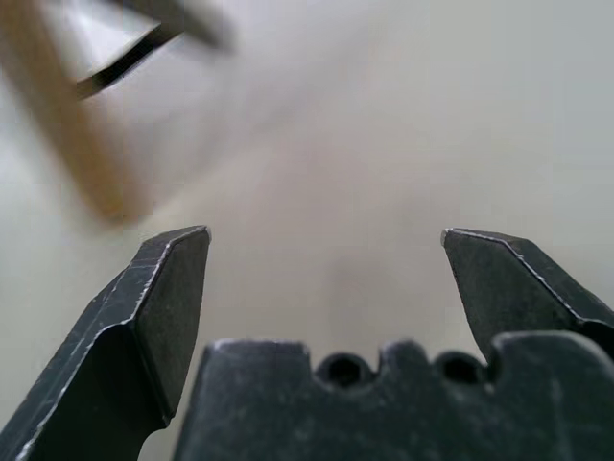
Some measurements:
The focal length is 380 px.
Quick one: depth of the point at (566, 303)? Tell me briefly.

Estimated at 6.1 cm.

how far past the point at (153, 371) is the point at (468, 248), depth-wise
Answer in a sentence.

I'd say 2.8 cm.

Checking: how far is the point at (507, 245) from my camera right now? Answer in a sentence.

It's about 7.6 cm away.

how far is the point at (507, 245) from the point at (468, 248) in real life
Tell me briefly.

Approximately 1.5 cm.

